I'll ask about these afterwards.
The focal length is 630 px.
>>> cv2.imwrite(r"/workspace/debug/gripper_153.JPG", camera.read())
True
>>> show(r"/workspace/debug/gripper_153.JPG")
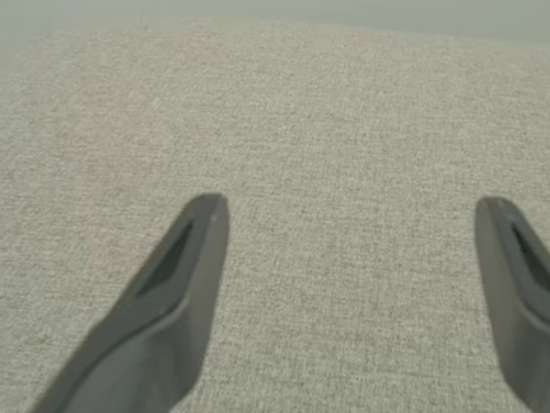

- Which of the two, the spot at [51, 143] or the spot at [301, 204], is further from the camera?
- The spot at [51, 143]
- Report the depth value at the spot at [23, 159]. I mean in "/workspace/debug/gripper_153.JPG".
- 0.309m
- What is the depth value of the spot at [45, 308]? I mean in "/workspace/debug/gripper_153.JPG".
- 0.234m
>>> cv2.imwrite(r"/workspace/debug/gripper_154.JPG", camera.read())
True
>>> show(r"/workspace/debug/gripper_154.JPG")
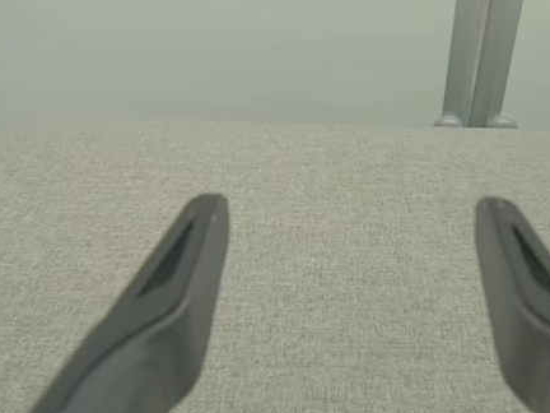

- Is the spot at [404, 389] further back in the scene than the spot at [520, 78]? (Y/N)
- N
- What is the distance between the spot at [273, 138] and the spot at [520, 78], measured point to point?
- 0.442m
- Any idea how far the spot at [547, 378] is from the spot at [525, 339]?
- 0.006m
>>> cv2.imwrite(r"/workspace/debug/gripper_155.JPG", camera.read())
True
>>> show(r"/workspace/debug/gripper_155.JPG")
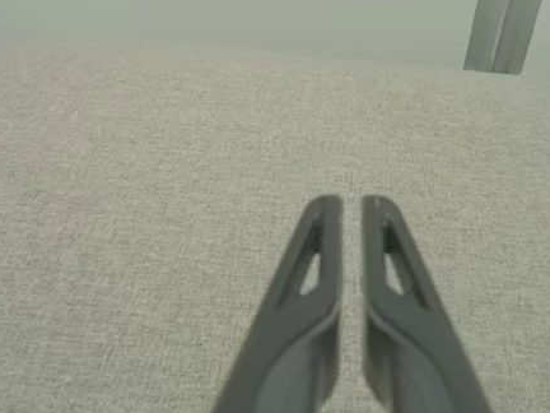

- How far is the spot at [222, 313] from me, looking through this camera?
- 0.248m
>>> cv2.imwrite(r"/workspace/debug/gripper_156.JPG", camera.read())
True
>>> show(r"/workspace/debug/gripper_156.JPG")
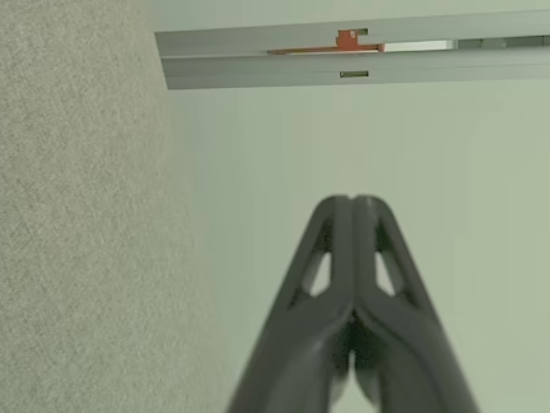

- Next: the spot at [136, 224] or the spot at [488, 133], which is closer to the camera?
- The spot at [136, 224]
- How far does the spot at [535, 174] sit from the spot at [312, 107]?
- 0.301m
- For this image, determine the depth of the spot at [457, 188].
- 0.811m
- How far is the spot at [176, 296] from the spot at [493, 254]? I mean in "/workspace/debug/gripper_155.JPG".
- 0.139m
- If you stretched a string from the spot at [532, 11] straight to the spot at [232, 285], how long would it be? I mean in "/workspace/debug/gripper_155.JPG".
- 0.632m
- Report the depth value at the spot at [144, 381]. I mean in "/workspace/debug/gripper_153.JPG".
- 0.077m
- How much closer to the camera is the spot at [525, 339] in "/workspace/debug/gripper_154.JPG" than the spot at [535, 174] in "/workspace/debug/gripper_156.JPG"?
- 0.700m
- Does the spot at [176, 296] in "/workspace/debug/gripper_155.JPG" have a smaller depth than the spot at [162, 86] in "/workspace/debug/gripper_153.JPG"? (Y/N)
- Y
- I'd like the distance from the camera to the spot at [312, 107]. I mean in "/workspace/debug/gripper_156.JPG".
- 0.778m
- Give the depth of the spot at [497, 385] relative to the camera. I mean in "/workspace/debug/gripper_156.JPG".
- 1.004m
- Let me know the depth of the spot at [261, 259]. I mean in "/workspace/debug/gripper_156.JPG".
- 0.924m
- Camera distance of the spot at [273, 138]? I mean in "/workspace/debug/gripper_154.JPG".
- 0.440m
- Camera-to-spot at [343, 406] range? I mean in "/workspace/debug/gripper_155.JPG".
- 0.214m
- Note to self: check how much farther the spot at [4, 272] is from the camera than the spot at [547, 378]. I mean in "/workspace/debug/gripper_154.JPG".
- 0.242m
